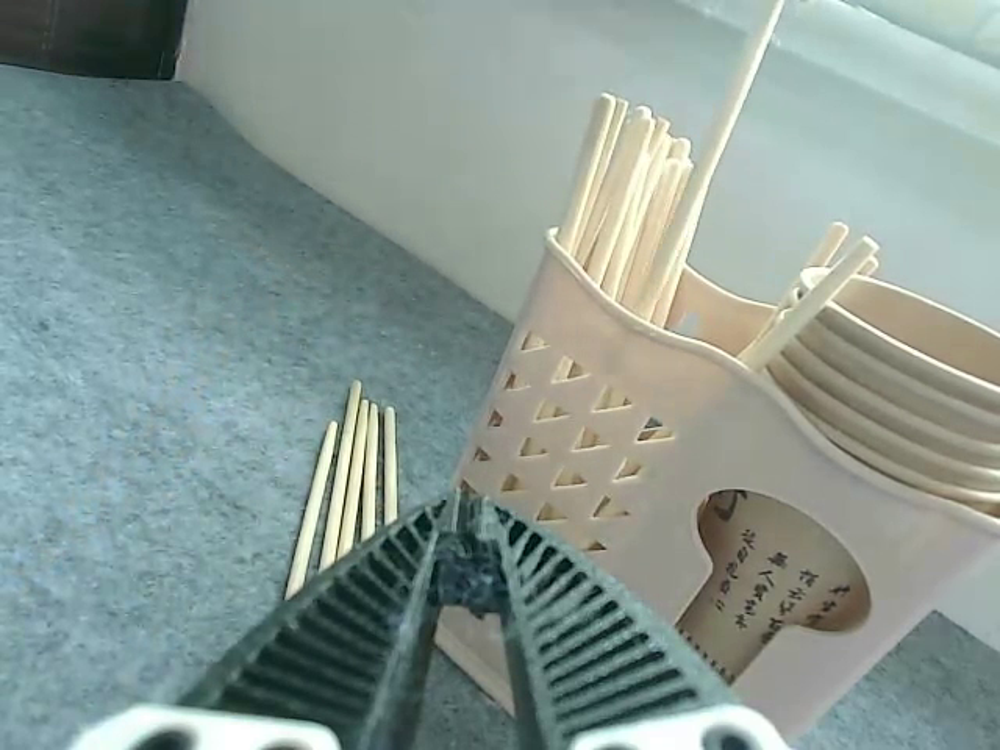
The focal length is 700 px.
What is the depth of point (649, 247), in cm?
24.0
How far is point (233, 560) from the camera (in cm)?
26.5
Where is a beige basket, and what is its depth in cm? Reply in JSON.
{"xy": [619, 421], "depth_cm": 20.7}
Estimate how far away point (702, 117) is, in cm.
44.4
